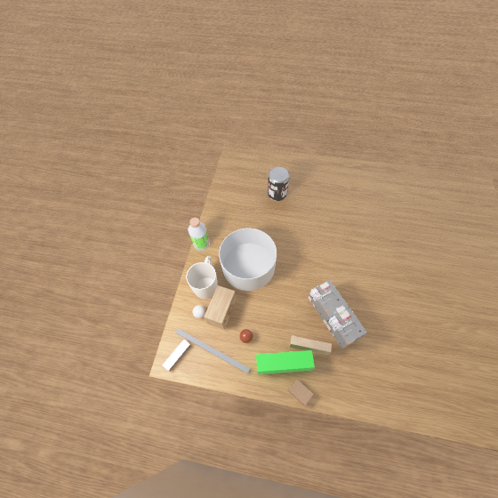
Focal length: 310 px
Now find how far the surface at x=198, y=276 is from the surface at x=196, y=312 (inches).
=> About 5 inches
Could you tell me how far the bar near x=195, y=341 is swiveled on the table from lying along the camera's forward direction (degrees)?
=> About 59 deg
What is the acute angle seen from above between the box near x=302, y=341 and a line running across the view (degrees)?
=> About 12 deg
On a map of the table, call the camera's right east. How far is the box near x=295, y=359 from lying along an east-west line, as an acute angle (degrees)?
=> About 4 deg
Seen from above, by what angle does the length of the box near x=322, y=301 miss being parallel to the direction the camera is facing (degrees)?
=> About 25 deg
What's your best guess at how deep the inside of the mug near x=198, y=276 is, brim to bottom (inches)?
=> About 4 inches
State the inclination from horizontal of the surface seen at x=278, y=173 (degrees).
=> About 0 deg
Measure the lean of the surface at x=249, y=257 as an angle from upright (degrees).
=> About 90 deg
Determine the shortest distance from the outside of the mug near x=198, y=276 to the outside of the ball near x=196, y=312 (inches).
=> About 1 inch
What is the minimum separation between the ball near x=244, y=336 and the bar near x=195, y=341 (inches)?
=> About 2 inches
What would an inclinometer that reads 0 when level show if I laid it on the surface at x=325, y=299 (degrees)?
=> About 1 deg
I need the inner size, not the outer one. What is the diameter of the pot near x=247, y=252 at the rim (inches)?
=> About 7 inches
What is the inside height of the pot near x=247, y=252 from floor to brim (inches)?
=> About 4 inches
